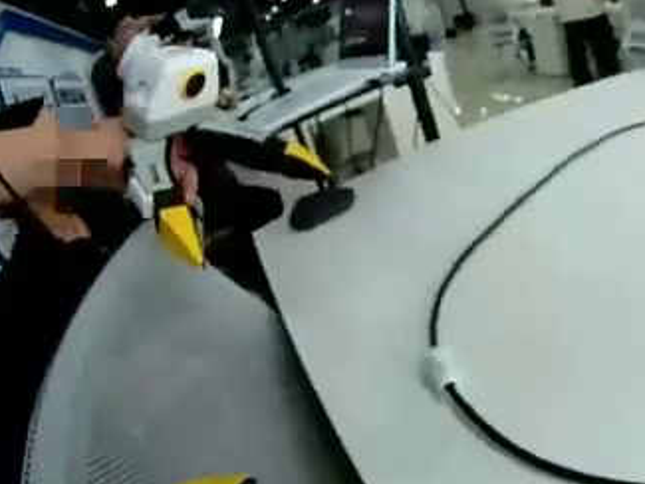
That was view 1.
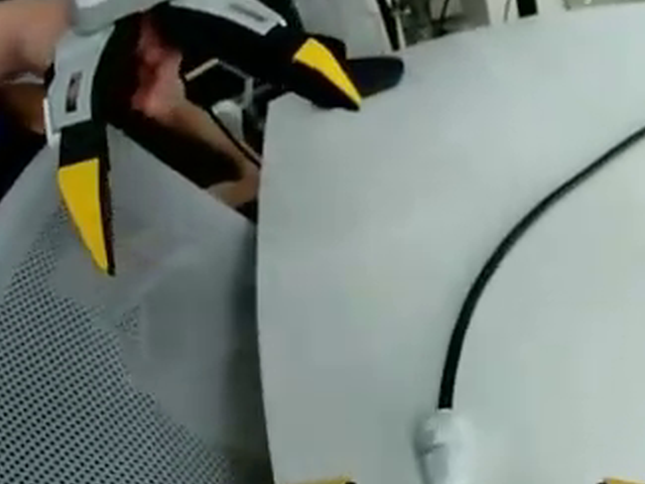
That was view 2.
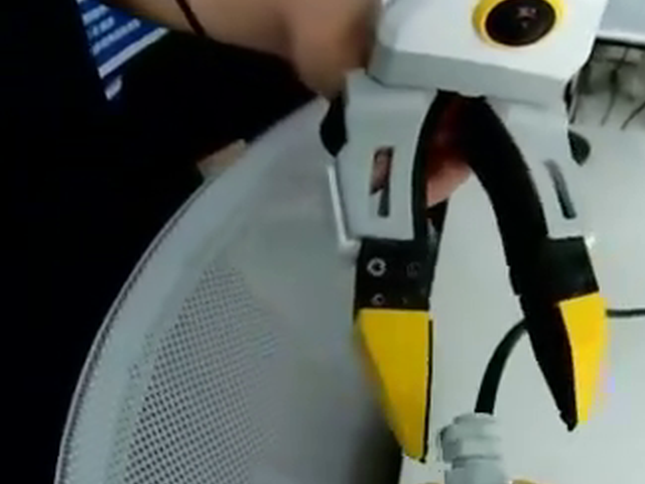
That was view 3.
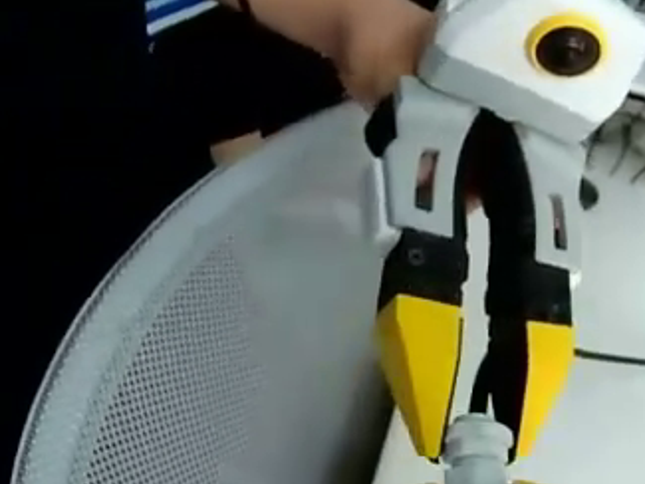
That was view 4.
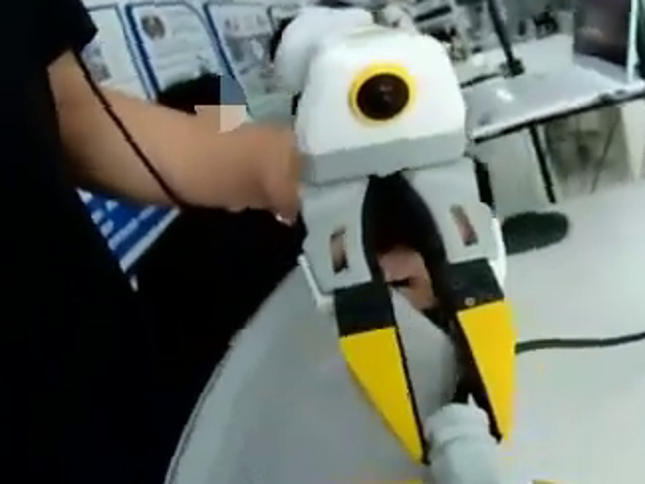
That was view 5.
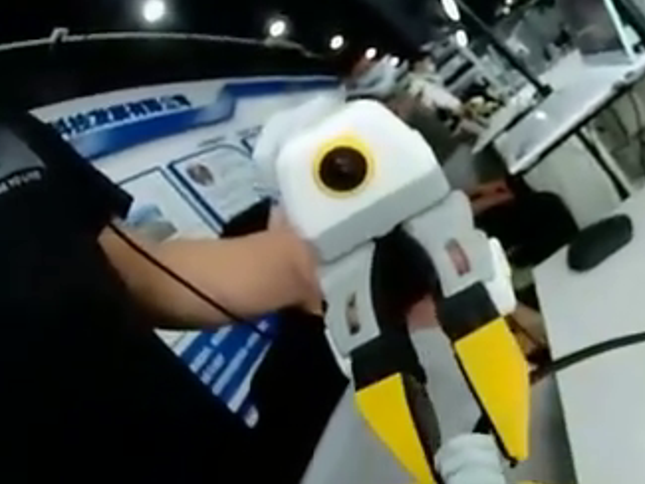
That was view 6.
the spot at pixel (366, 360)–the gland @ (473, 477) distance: 2.7 inches
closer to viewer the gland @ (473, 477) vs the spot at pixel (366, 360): The gland @ (473, 477)
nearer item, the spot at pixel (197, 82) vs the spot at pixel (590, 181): The spot at pixel (590, 181)
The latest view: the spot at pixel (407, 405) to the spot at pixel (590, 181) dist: 71.3 inches
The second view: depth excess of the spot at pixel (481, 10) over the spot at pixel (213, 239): 55.0 inches
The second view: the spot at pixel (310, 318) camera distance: 9.3 inches
